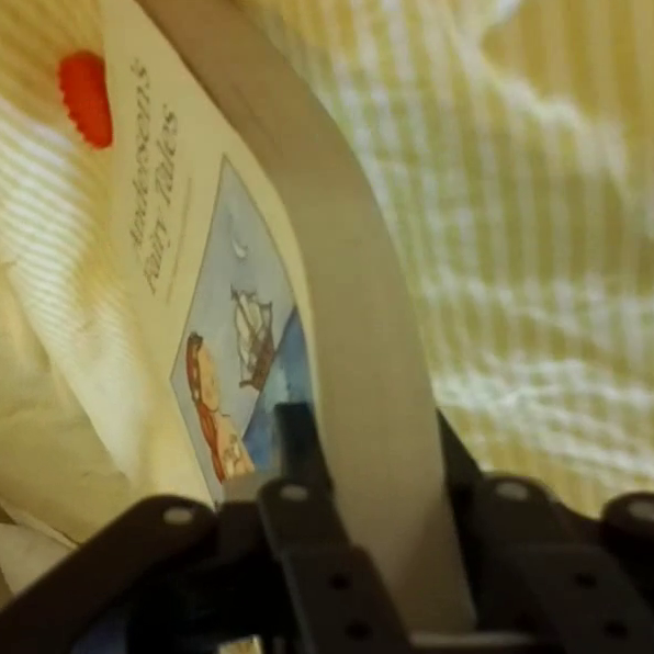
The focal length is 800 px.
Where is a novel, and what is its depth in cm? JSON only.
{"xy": [254, 247], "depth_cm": 16.5}
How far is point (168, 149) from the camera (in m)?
0.19
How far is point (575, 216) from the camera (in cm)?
18.9
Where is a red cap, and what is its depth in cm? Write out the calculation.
Position in the image: (83, 66)
Opposite edges: (78, 52), (91, 144)
Apparent size = sqrt((91 - 78)^2 + (144 - 52)^2) = 93 px
Real size: about 2.9 cm
Depth = focal length * real size / apparent size = 800 * 2.9 / 93 = 24.9 cm
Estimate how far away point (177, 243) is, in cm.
21.0
